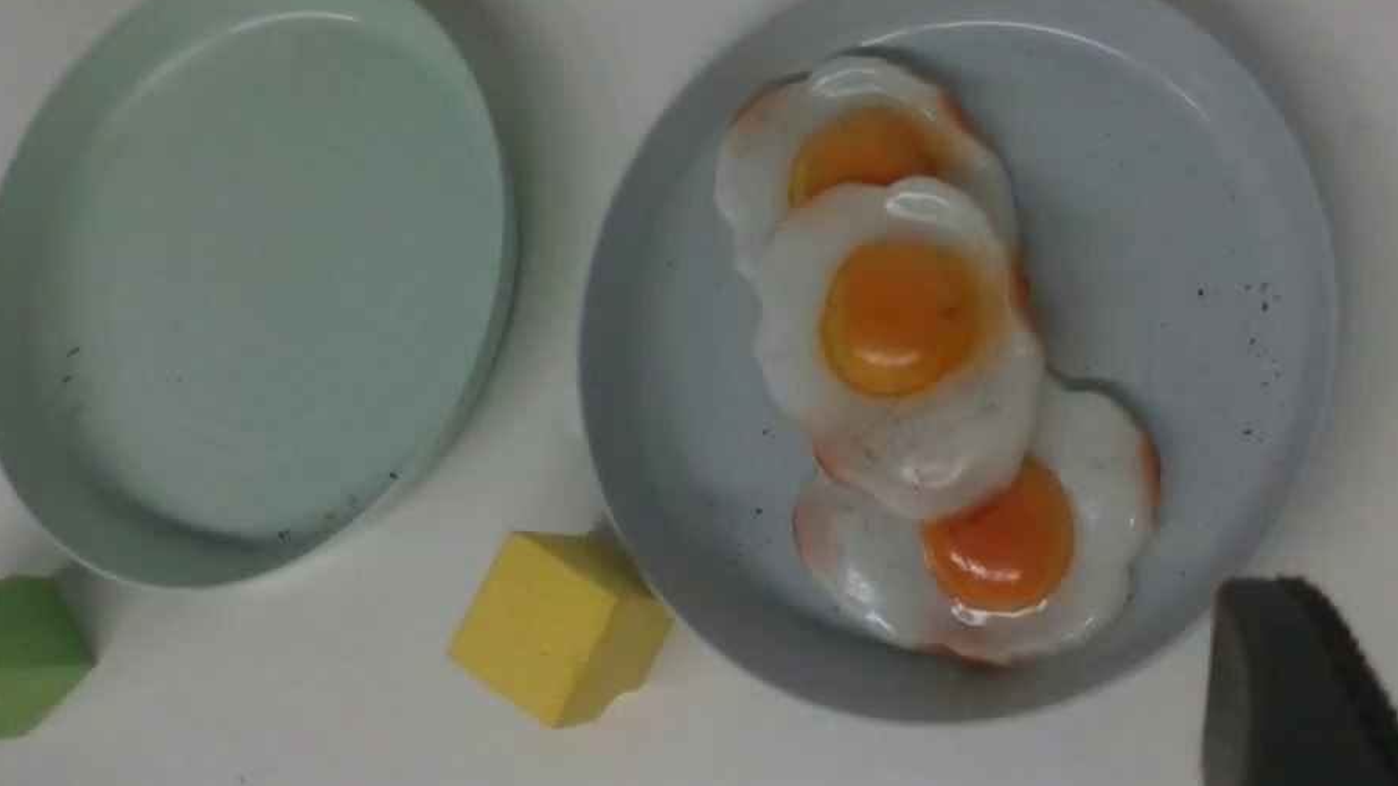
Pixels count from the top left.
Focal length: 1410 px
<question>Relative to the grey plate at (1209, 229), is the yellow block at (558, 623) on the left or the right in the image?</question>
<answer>left</answer>
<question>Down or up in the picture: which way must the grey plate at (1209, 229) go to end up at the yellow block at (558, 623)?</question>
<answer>down</answer>
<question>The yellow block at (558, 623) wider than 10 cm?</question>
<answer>no</answer>
